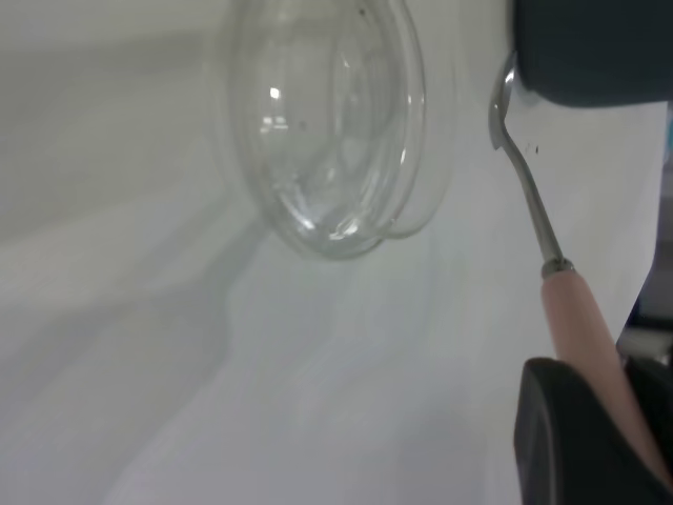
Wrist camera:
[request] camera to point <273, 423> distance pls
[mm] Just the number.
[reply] 196
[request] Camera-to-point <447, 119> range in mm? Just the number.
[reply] 267
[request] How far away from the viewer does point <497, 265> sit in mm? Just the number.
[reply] 343
